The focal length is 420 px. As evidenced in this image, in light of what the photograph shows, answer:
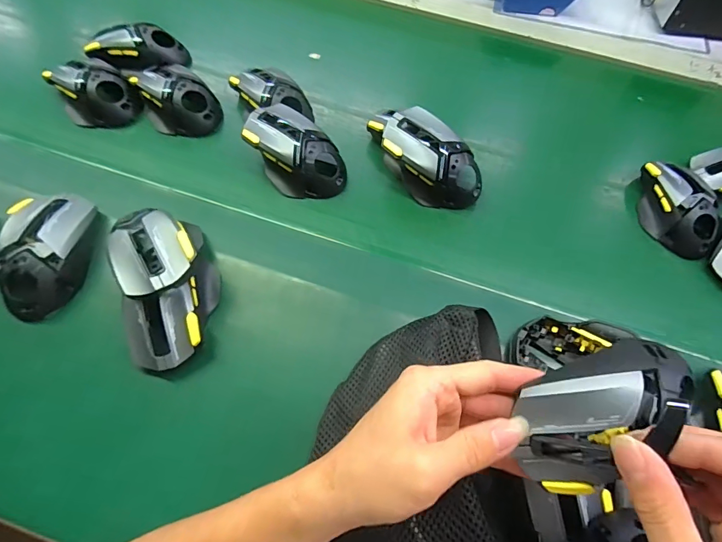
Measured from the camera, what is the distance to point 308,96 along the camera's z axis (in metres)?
0.517

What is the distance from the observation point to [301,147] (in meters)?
0.430

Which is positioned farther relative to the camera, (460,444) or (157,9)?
(157,9)

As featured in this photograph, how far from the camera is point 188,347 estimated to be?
363mm

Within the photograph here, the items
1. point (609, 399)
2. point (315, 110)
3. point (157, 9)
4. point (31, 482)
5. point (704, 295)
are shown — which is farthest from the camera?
point (157, 9)

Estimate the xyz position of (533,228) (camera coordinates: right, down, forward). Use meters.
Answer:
(0.188, -0.046, 0.443)

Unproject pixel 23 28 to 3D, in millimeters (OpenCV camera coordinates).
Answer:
(-945, -685, 1273)

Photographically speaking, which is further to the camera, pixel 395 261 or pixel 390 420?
pixel 395 261

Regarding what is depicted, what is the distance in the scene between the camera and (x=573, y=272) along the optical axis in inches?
15.99

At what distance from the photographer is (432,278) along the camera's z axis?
0.401 meters

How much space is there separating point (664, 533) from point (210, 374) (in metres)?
0.338

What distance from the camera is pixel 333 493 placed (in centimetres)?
22.4

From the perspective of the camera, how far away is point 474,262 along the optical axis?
1.376 feet

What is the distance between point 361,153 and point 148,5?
2.810 ft

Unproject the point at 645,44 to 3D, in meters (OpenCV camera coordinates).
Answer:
(0.408, -0.324, 0.568)

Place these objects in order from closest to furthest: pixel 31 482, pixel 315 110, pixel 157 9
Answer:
1. pixel 31 482
2. pixel 315 110
3. pixel 157 9

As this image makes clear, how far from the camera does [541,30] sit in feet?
1.920

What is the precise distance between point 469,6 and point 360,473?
2.119ft

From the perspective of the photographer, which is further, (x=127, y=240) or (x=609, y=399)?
(x=127, y=240)

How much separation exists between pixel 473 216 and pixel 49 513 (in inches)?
17.27

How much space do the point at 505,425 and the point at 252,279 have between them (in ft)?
0.887

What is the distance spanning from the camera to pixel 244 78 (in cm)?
50.1

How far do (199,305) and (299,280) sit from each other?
0.292 feet
